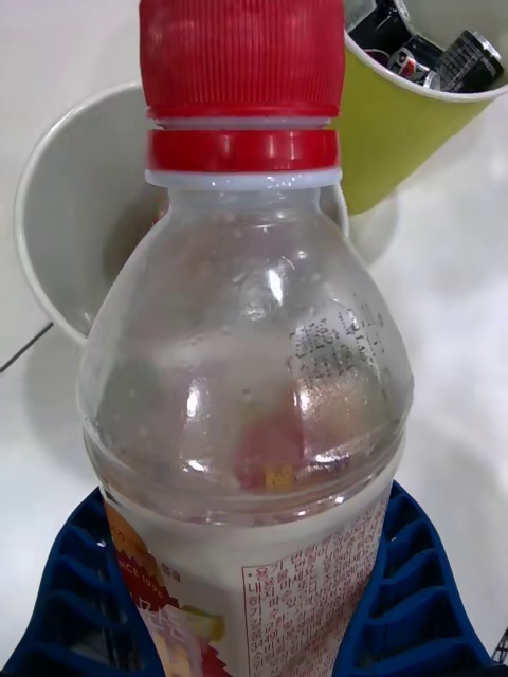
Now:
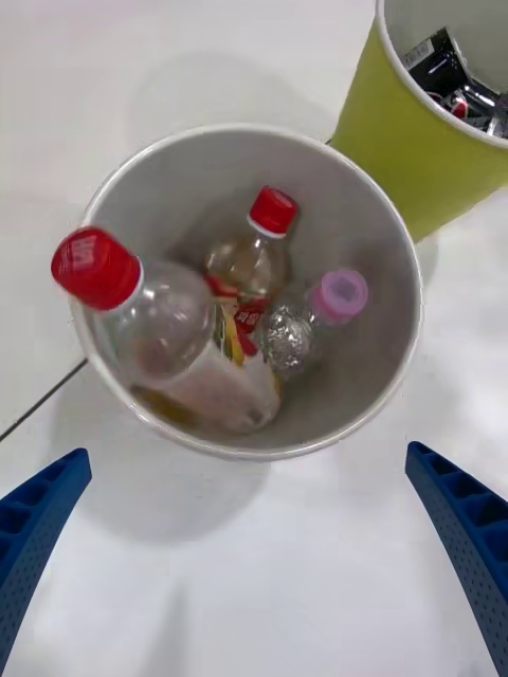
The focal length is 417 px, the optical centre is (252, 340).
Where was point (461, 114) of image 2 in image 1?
[410, 72]
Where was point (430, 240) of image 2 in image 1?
[391, 202]
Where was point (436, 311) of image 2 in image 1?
[396, 270]
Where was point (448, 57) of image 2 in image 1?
[390, 14]
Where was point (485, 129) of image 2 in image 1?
[423, 83]
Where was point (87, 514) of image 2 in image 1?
[59, 463]
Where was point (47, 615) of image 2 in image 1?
[23, 554]
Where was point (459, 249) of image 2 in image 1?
[421, 210]
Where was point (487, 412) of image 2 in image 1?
[445, 365]
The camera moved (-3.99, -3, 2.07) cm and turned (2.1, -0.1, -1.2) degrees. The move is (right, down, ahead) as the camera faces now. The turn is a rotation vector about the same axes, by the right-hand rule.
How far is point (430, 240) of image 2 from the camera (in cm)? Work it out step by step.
Same point in image 1: (391, 202)
Lens distortion: small
Without the rotation = (391, 202) rotated by (-2.1, 0.1, 1.2) degrees = (393, 222)
Disparity in x = 393 - 430 = -37 px
Pixels from centre = 393 - 252 = 141 px
Depth = (focal length · move right - pixels from centre · move ahead) / disparity = (417 · (-3.99) - 141 · 2.07) / (-37) = (-1663.83 - 291.87) / (-37) = -1955.7 / (-37) = 52.9 cm
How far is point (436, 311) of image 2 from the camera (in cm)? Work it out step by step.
Same point in image 1: (396, 270)
Lens distortion: small
Without the rotation = (396, 270) rotated by (-2.1, 0.1, 1.2) degrees = (397, 289)
Disparity in x = 397 - 436 = -39 px
Pixels from centre = 397 - 252 = 145 px
Depth = (focal length · move right - pixels from centre · move ahead) / disparity = (417 · (-3.99) - 145 · 2.07) / (-39) = (-1663.83 - 300.15) / (-39) = -1963.98 / (-39) = 50.4 cm
